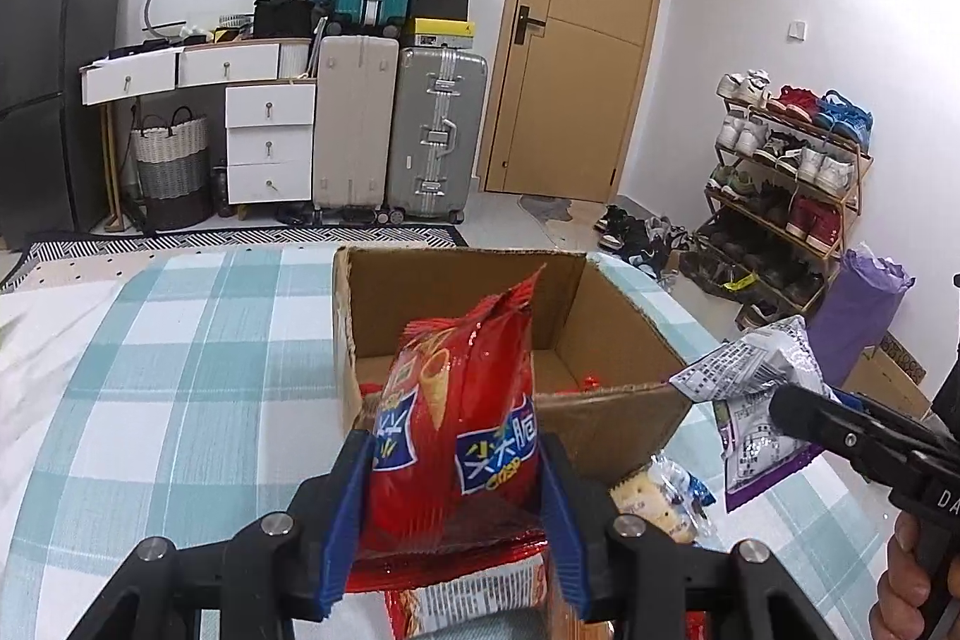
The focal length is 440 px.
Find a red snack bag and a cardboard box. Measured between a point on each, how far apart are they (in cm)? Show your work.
Red snack bag: at (452, 497), depth ~ 10.1 cm
Cardboard box: at (590, 328), depth ~ 38.2 cm
Offset across the image ~ 13.1 cm
Depth offset = 38.2 - 10.1 = 28.1 cm
Straight-line distance = sqrt(offset across the image**2 + depth offset**2) = sqrt(13.1**2 + 28.1**2) = 31.0 cm
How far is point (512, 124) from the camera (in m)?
2.627
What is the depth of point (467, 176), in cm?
207.7
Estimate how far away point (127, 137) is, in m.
1.723
